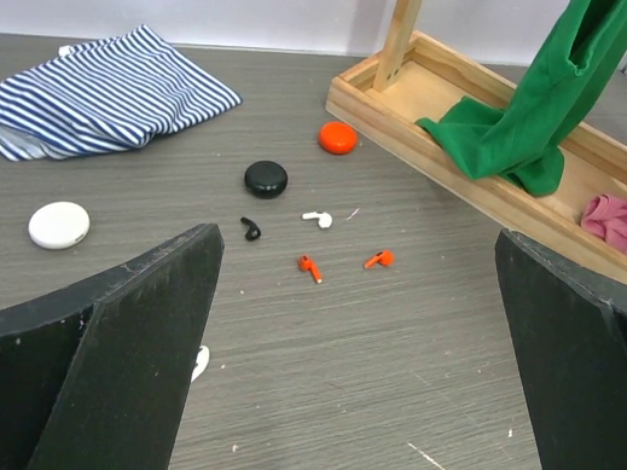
* **the black round puck left or right of hand:** Left.
* **the black earbud left or right of hand:** Left.
